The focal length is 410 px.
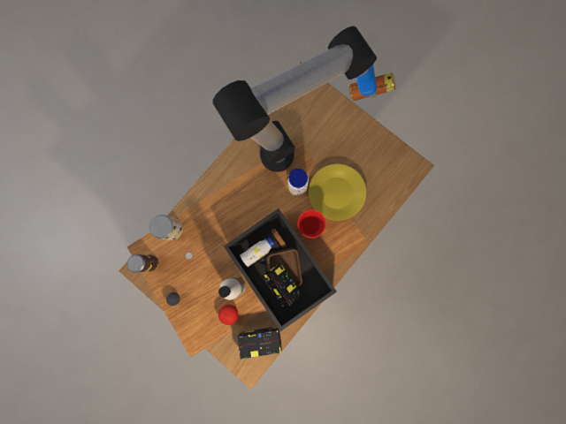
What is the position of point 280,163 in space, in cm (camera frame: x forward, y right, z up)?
(131.8, -0.7, 15.6)

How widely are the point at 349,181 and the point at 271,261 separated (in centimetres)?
36.8

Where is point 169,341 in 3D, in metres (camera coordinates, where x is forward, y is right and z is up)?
(2.030, -0.567, -0.647)

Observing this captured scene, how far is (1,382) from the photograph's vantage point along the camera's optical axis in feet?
6.669

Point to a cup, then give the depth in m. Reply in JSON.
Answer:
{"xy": [311, 223], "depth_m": 1.324}

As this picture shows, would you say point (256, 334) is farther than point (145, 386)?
No

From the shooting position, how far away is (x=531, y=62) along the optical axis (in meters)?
2.136

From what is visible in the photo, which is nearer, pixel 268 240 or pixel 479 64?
pixel 268 240

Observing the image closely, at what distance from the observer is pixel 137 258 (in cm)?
119.8

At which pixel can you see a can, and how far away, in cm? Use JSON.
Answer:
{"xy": [165, 227], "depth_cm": 123.0}

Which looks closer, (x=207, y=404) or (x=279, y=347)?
(x=279, y=347)

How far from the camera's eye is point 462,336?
198.9 cm

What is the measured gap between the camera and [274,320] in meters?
1.179

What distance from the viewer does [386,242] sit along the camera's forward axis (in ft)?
6.733

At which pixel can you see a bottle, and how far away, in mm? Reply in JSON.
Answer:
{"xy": [256, 251], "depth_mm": 1202}

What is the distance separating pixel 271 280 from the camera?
1.200 meters

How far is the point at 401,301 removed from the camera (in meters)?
2.017

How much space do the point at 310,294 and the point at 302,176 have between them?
0.385 meters

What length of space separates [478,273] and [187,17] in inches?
80.41

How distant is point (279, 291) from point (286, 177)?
37.8cm
